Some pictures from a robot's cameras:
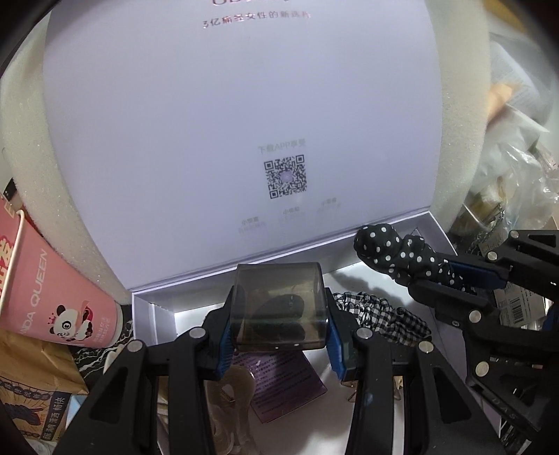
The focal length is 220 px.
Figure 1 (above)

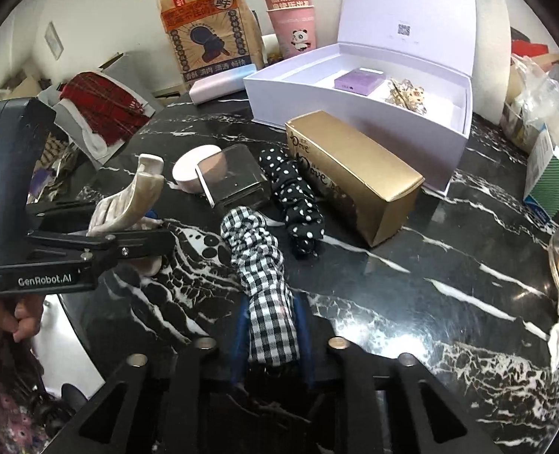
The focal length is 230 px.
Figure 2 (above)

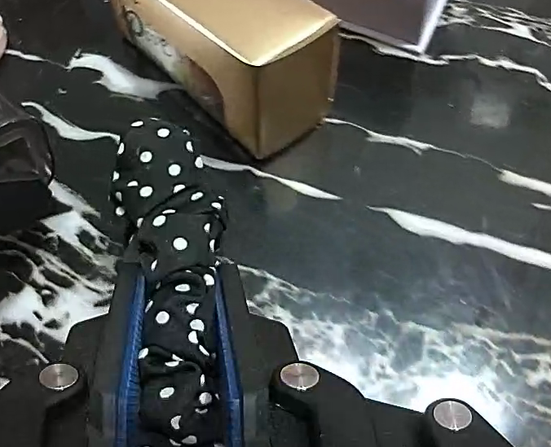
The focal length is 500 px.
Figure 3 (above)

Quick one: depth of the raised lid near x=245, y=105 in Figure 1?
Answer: ~73 mm
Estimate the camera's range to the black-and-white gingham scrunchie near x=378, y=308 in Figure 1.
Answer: ~130 mm
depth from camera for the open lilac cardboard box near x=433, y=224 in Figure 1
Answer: ~135 mm
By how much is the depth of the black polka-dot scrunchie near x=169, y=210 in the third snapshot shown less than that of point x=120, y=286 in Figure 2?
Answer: 40 mm
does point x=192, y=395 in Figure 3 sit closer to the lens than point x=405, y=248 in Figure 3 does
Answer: yes
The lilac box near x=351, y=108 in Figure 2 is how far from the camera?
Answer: ~163 mm
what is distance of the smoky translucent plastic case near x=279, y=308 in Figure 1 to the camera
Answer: ~90 mm
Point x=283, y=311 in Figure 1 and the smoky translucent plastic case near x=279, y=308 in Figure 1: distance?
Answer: ~2 mm
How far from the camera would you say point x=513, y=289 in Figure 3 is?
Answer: ~153 mm
